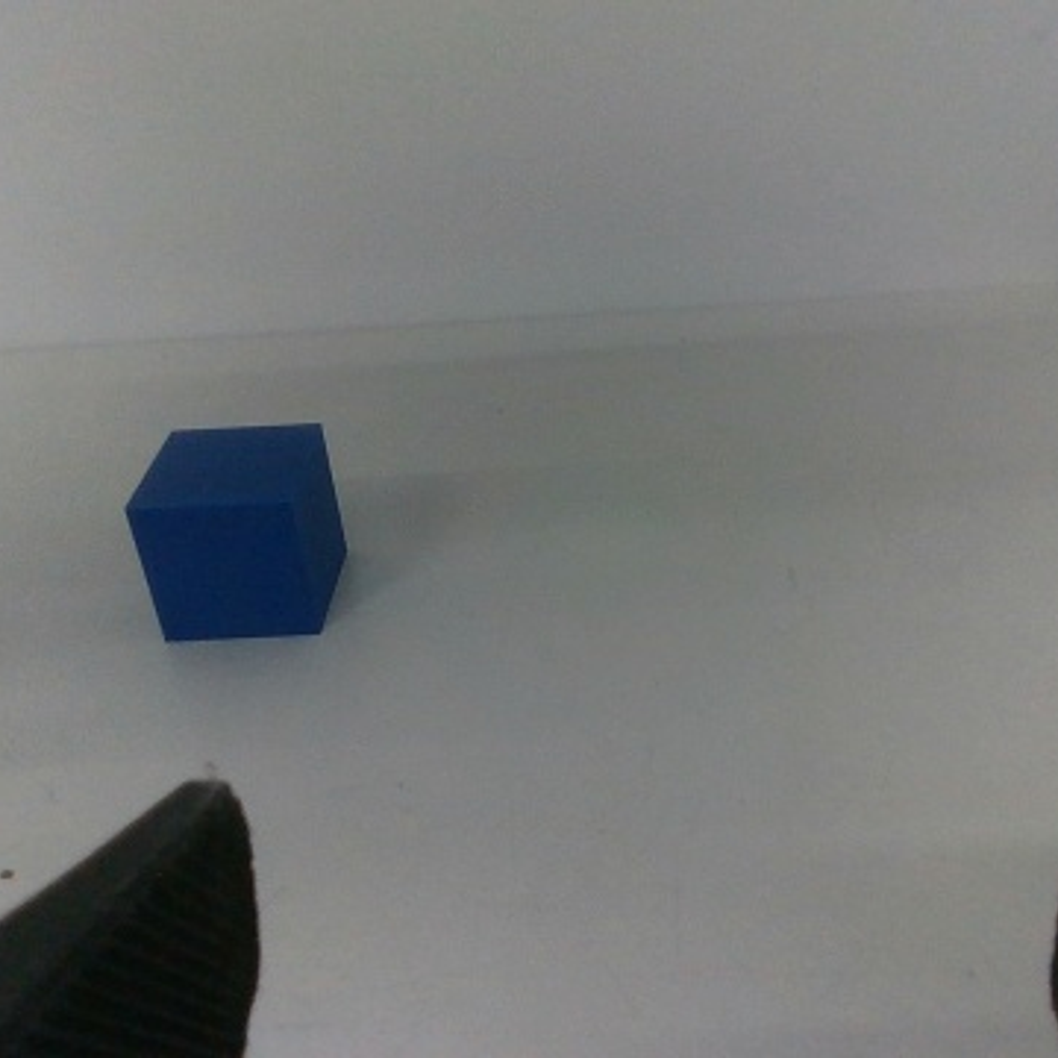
Please work out how wide the blue cube @ (236, 518) is.

Around 6.6 centimetres across.

